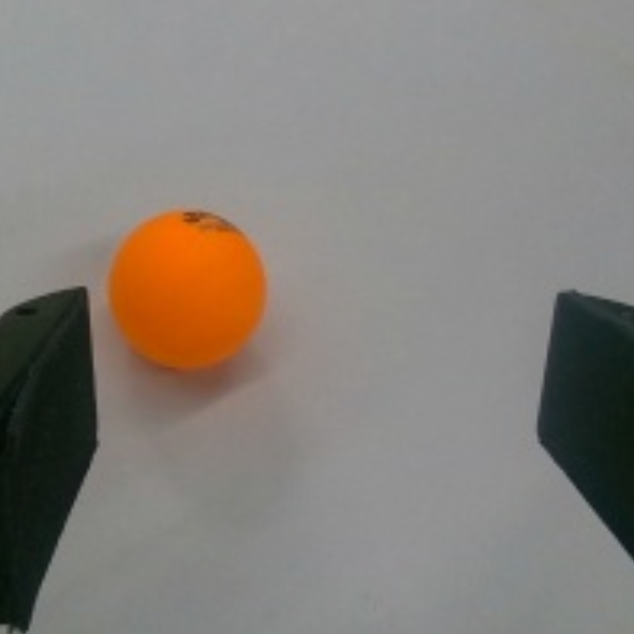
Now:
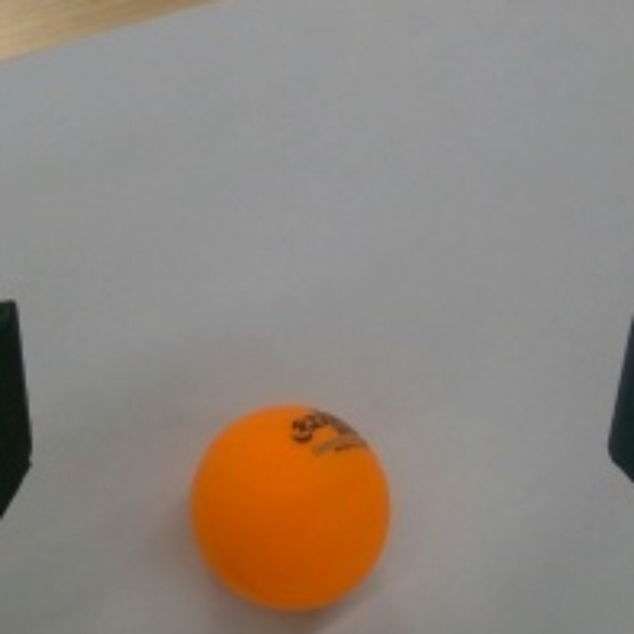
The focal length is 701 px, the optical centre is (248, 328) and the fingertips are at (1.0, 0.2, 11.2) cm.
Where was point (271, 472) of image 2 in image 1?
[167, 245]
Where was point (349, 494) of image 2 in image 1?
[228, 261]
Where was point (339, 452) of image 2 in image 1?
[220, 232]
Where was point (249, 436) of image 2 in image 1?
[152, 230]
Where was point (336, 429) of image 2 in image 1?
[218, 220]
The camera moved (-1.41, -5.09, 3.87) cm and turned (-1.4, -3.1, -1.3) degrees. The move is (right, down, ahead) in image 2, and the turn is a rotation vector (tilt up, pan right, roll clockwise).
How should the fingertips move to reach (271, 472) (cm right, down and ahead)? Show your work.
Same point in image 1: (167, 245)
Lens distortion: small
Without the rotation = (167, 245) rotated by (1.4, 3.1, 1.3) degrees = (207, 227)
Parallax in y = 227 - 472 = -245 px
Pixels from centre = 227 - 328 = -101 px
Depth = (focal length × move down - pixels from centre × move ahead) / parallax = (701 × (-5.09) - (-101) × 3.87) / (-245) = (-3568.09 - (-390.87)) / (-245) = -3177.22 / (-245) = 13.0 cm
Right of the camera = (x - centre x) × depth / focal length = (271 - 248) × 13.0 / 701 = 0.4 cm
Down from the camera = (y - centre y) × depth / focal length = (472 - 328) × 13.0 / 701 = 2.7 cm
Offset = (right, down, depth) - fingertips = (0.4, 2.7, 13.0) - (1.0, 0.2, 11.2) = (-0.6, 2.5, 1.8) cm
Between the fingers? no
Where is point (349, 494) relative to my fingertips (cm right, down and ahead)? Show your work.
Same point in image 1: (228, 261)
Lens distortion: small
Without the rotation = (228, 261) rotated by (1.4, 3.1, 1.3) degrees = (268, 244)
Parallax in y = 244 - 494 = -250 px
Pixels from centre = 244 - 328 = -84 px
Depth = (focal length × move down - pixels from centre × move ahead) / parallax = (701 × (-5.09) - (-84) × 3.87) / (-250) = (-3568.09 - (-325.08)) / (-250) = -3243.01 / (-250) = 13.0 cm
Right of the camera = (x - centre x) × depth / focal length = (349 - 248) × 13.0 / 701 = 1.9 cm
Down from the camera = (y - centre y) × depth / focal length = (494 - 328) × 13.0 / 701 = 3.1 cm
Offset = (right, down, depth) - fingertips = (1.9, 3.1, 13.0) - (1.0, 0.2, 11.2) = (0.9, 2.9, 1.8) cm
Between the fingers? no
